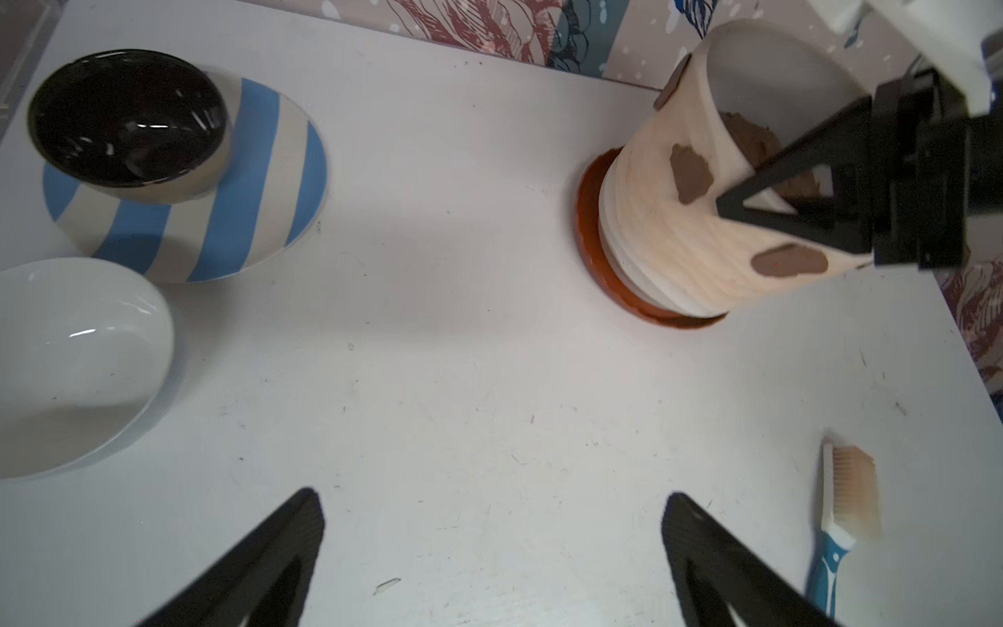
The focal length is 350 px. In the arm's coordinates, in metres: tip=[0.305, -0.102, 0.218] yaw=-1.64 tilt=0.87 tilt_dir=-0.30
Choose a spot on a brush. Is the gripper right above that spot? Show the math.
Brush: pixel (849, 488)
Going straight down, the gripper lands at: (426, 470)
Gap right in the image: about 0.408 m
Gap up in the image: about -0.020 m
Image right, in the arm's axes = (cos(yaw), sin(yaw)) = (cos(-1.64), sin(-1.64)) = (-0.069, -0.998)
Image up, in the arm's axes = (-sin(yaw), cos(yaw)) = (0.998, -0.069)
Move = gap right * image right + gap up * image up = 0.408 * (-0.069, -0.998) + (-0.020) * (0.998, -0.069) = (-0.048, -0.406) m
Goal = tip + move = (0.305, -0.102) + (-0.048, -0.406) = (0.257, -0.508) m
Distance to move = sqrt((-0.048)^2 + (-0.406)^2) = 0.409 m
Lined up (within 0.02 m)? 0.409 >= 0.02, so no
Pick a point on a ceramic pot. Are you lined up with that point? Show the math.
Ceramic pot: pixel (667, 238)
Going straight down, the gripper lands at: (426, 470)
Gap right in the image: about 0.176 m
Gap up in the image: about 0.167 m
Image right, in the arm's axes = (cos(yaw), sin(yaw)) = (cos(-1.64), sin(-1.64)) = (-0.069, -0.998)
Image up, in the arm's axes = (-sin(yaw), cos(yaw)) = (0.998, -0.069)
Move = gap right * image right + gap up * image up = 0.176 * (-0.069, -0.998) + 0.167 * (0.998, -0.069) = (0.155, -0.187) m
Goal = tip + move = (0.305, -0.102) + (0.155, -0.187) = (0.460, -0.289) m
Distance to move = sqrt(0.155^2 + (-0.187)^2) = 0.243 m
Lined up (within 0.02 m)? 0.243 >= 0.02, so no
